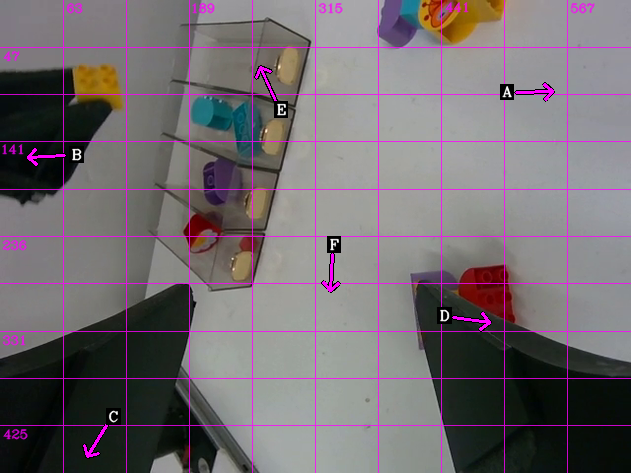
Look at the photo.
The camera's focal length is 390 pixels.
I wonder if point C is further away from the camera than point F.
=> no
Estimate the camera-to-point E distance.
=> 42 cm
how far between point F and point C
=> 35 cm
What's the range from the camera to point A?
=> 28 cm
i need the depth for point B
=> 29 cm
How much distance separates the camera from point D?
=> 10 cm
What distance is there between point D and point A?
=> 25 cm
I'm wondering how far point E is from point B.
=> 24 cm
